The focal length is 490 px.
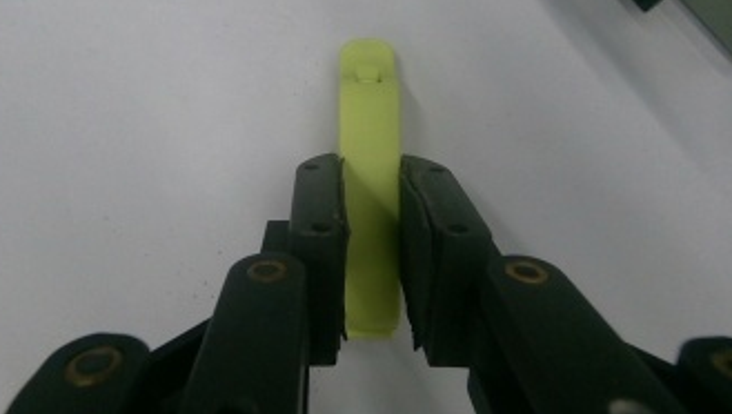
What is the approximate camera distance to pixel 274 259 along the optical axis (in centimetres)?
7.3

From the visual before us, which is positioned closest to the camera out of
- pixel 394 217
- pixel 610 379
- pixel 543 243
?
pixel 610 379

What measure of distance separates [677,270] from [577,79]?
0.049m

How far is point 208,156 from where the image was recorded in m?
0.118

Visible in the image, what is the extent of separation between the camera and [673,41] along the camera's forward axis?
0.118m

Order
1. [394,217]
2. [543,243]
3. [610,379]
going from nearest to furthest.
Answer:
1. [610,379]
2. [394,217]
3. [543,243]

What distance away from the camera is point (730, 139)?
0.116m

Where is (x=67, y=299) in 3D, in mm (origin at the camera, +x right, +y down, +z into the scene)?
(-74, 23, 115)

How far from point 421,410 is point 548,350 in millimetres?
61

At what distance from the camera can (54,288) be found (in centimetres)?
11.5

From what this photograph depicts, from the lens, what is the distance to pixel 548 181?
0.379ft

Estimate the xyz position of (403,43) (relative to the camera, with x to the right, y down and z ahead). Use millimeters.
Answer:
(9, -41, 119)

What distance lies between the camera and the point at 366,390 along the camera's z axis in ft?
0.367

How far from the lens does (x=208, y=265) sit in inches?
4.54

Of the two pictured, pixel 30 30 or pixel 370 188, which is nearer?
pixel 370 188

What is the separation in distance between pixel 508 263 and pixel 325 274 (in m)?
0.027

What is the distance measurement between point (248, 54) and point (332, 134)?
3.1 cm

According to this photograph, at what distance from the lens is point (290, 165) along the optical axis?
0.384ft

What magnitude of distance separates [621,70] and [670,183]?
0.029 m

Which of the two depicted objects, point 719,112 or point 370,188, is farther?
point 719,112

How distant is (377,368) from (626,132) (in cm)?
7.9

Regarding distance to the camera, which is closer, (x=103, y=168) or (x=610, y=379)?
(x=610, y=379)

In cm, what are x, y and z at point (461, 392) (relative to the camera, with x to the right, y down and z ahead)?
(2.1, 4.1, 11.2)
